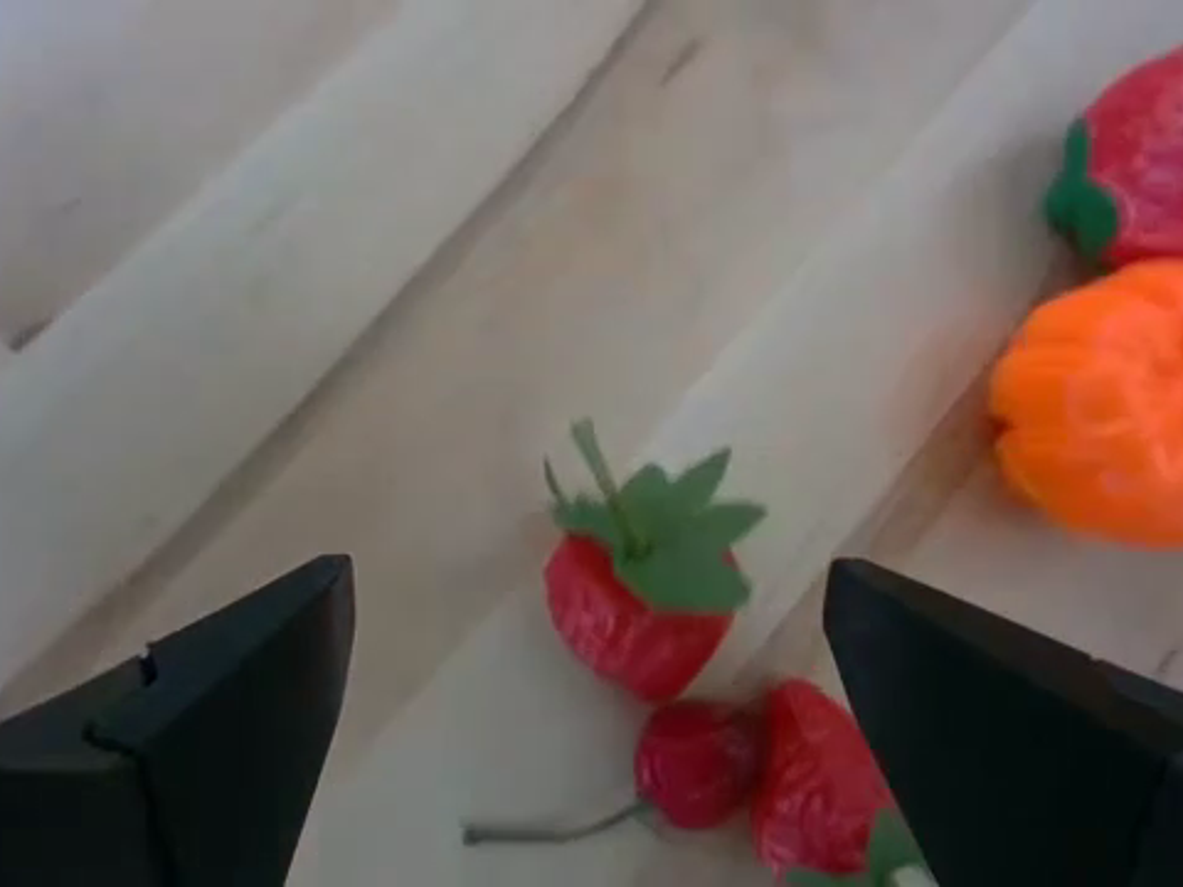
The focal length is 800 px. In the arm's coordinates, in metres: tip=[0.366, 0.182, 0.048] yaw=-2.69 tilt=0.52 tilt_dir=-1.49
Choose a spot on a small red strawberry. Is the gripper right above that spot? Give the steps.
Small red strawberry: at (644, 592)
Going straight down, the gripper lands at: (560, 586)
Gap right in the image ≈ 0.012 m
Gap up in the image ≈ -0.001 m
Image right, in the arm's axes = (cos(yaw), sin(yaw)) = (cos(-2.69), sin(-2.69)) = (-0.900, -0.436)
Image up, in the arm's axes = (-sin(yaw), cos(yaw)) = (0.436, -0.900)
Move = gap right · image right + gap up · image up = 0.012 · (-0.900, -0.436) + (-0.001) · (0.436, -0.900) = (-0.011, -0.004) m
New position = tip + move = (0.366, 0.182) + (-0.011, -0.004) = (0.355, 0.178) m
Length of the move = √((-0.011)² + (-0.004)²) = 0.012 m
Lined up (within 0.02 m)? 0.012 < 0.02, so yes
